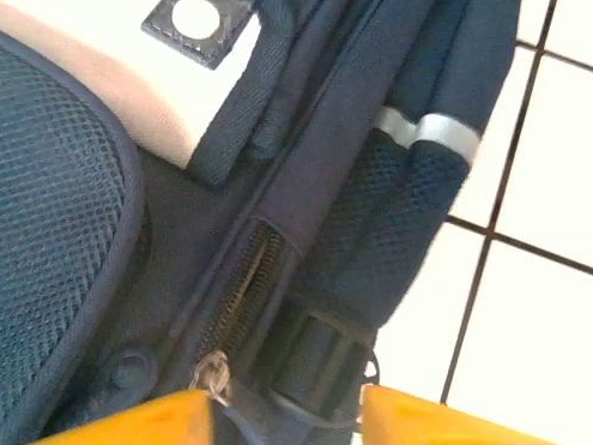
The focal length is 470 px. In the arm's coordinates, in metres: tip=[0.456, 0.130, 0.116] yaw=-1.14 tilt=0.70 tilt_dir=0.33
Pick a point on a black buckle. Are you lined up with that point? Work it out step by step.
Black buckle: at (312, 360)
Going straight down, the gripper lands at: (269, 391)
Gap right in the image ~ 0.013 m
Gap up in the image ~ 0.009 m
Image right, in the arm's axes = (cos(yaw), sin(yaw)) = (cos(-1.14), sin(-1.14)) = (0.418, -0.909)
Image up, in the arm's axes = (-sin(yaw), cos(yaw)) = (0.909, 0.418)
Move = gap right * image right + gap up * image up = 0.013 * (0.418, -0.909) + 0.009 * (0.909, 0.418) = (0.014, -0.008) m
New position = tip + move = (0.456, 0.130) + (0.014, -0.008) = (0.470, 0.122) m
Distance to move = sqrt(0.014**2 + (-0.008)**2) = 0.016 m
Lined up (within 0.02 m)? 0.016 < 0.02, so yes
